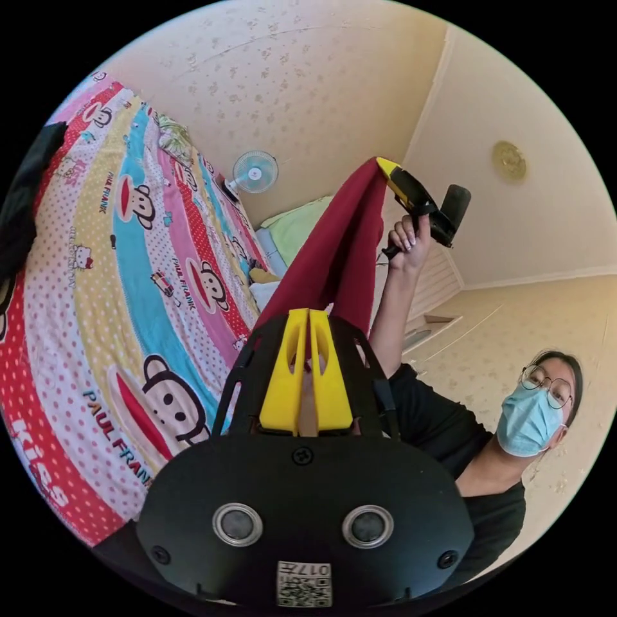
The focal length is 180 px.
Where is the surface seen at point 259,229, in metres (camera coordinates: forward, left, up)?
(2.014, 0.624, 1.041)

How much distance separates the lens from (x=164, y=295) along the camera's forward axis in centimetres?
30.6

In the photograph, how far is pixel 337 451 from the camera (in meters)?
0.047

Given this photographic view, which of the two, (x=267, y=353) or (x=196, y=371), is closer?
(x=267, y=353)

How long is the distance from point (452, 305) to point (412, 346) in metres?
1.044

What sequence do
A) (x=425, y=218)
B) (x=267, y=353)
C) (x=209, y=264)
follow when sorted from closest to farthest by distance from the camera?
1. (x=267, y=353)
2. (x=425, y=218)
3. (x=209, y=264)

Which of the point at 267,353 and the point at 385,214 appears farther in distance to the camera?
the point at 385,214

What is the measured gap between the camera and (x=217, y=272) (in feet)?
1.871

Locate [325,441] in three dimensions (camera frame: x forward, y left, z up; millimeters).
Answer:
(50, -5, -40)

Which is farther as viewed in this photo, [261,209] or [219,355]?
[261,209]

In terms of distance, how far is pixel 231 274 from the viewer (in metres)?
0.657

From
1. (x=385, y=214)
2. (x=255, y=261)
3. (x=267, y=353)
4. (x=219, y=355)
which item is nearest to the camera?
(x=267, y=353)

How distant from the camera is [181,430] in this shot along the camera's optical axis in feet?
0.671

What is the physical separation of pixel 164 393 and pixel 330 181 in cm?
236.9

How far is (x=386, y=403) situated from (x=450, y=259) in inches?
122.06

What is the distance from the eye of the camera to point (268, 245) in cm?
200.9

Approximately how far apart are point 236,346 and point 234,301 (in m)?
0.198

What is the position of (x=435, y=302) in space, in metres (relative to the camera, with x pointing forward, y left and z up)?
(2.312, -1.834, 0.194)

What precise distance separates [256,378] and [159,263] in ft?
1.438

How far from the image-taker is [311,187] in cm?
178.7

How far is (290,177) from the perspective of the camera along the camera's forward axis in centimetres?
149.6

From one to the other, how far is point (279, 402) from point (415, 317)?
2.723 m

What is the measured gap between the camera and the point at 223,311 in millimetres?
504
